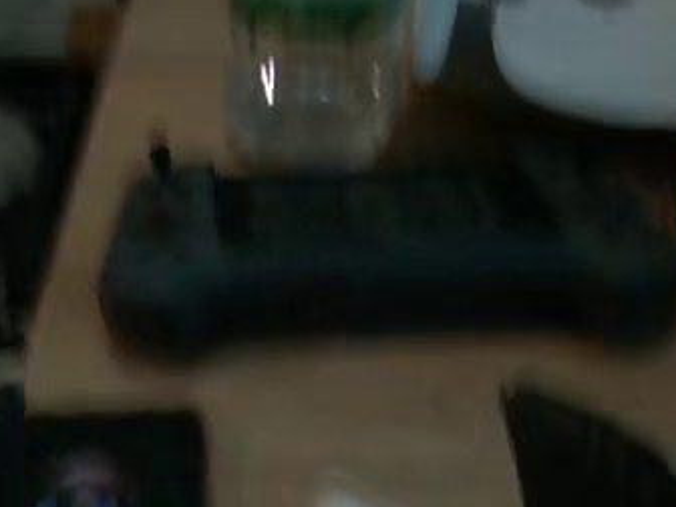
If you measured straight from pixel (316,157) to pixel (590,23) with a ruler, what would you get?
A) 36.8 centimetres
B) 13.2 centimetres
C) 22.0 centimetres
C)

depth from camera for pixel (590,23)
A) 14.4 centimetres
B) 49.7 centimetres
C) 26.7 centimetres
B)

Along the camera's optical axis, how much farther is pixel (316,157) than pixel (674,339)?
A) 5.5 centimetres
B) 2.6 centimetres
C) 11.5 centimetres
A)

